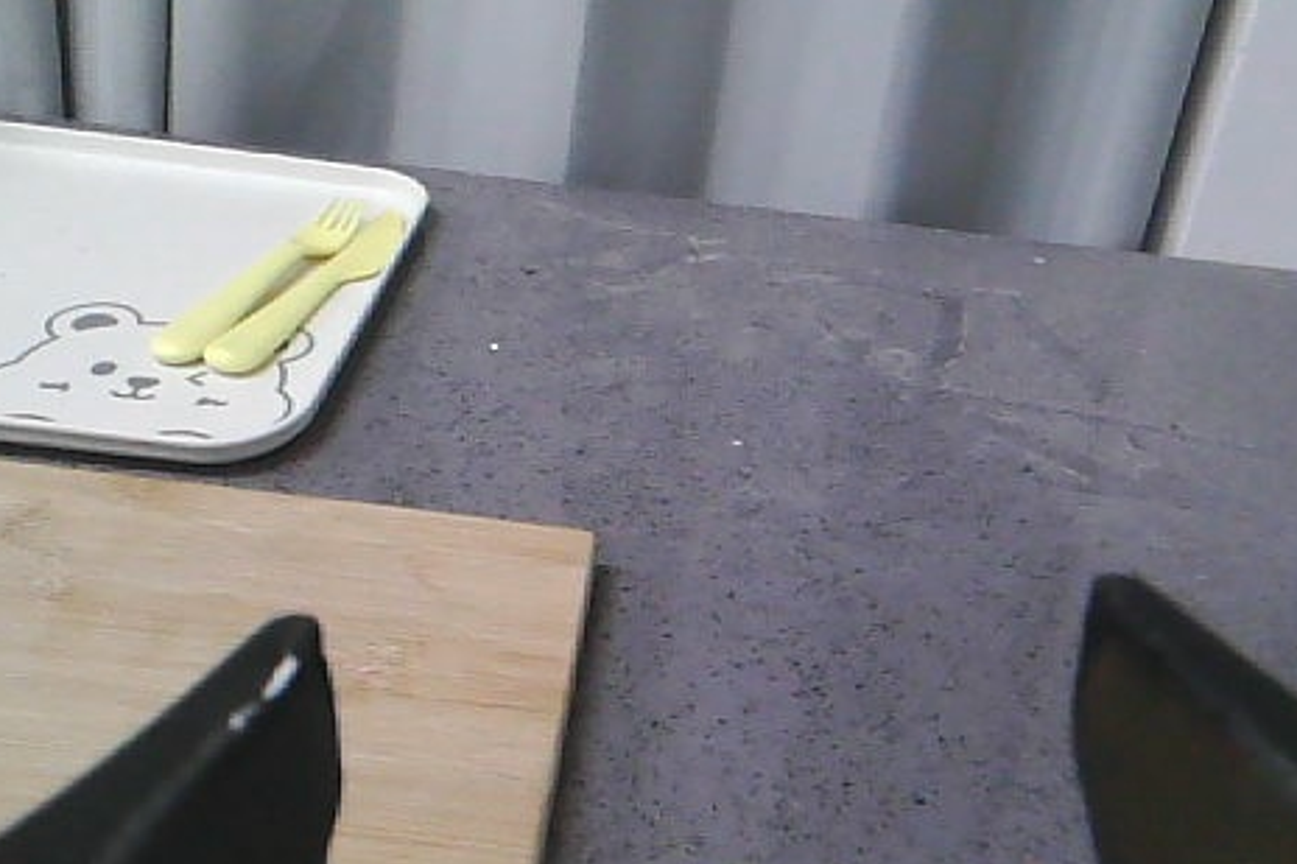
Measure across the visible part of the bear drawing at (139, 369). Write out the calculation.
Real size ≈ 10.2 cm
Edges: (16, 355), (283, 387)
Apparent size = √((283 - 16)² + (387 - 355)²) = 269 px
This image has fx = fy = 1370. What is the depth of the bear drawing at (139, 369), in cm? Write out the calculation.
Depth = focal length × real size / apparent size = 1370 × 10.2 / 269 = 51.9 cm
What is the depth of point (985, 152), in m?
0.764
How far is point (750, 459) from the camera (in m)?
0.532
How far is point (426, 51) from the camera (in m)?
0.774
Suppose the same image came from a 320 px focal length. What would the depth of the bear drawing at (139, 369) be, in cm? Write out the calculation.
Depth = focal length × real size / apparent size = 320 × 10.2 / 269 = 12.1 cm
